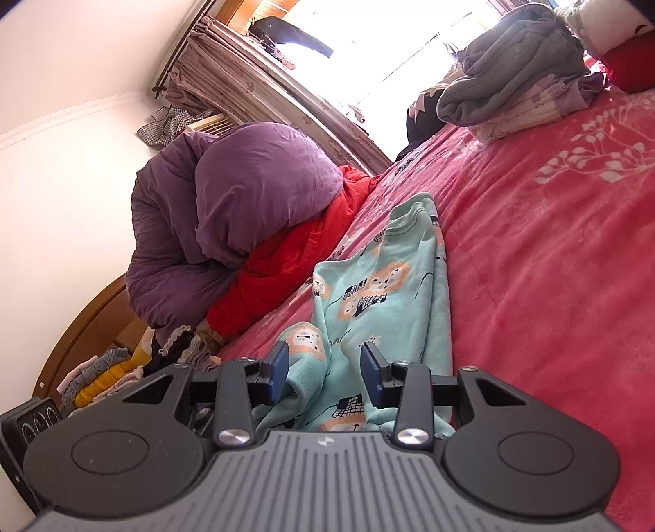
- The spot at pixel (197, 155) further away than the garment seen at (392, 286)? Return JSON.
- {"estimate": true}
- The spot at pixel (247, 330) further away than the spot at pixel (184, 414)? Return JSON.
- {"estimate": true}
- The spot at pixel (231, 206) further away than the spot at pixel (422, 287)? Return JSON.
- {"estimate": true}
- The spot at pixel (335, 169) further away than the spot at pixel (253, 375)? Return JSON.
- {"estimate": true}
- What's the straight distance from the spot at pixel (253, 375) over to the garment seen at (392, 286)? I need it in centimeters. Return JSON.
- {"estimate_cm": 23.3}
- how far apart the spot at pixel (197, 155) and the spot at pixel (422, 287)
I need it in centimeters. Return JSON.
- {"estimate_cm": 80.8}
